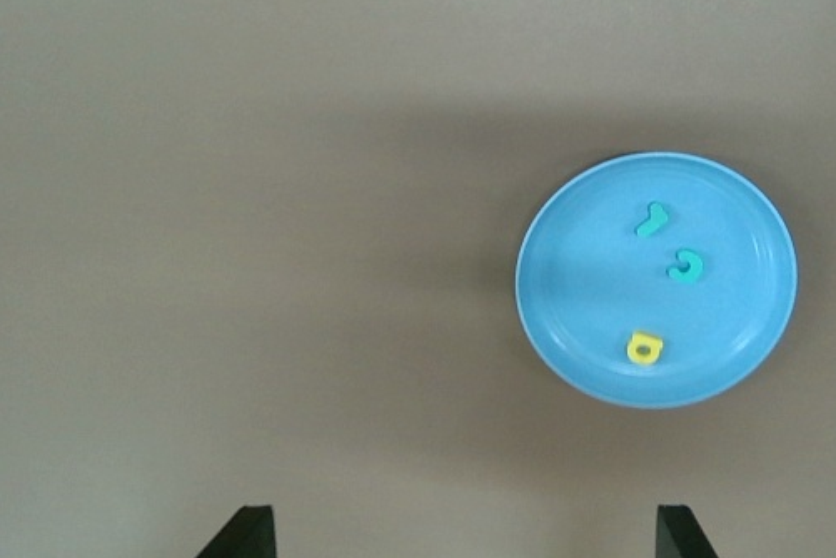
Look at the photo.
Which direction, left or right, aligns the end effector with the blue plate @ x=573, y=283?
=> Right.
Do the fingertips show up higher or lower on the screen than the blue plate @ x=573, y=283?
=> Lower.
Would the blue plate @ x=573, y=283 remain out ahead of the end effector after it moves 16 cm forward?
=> Yes.
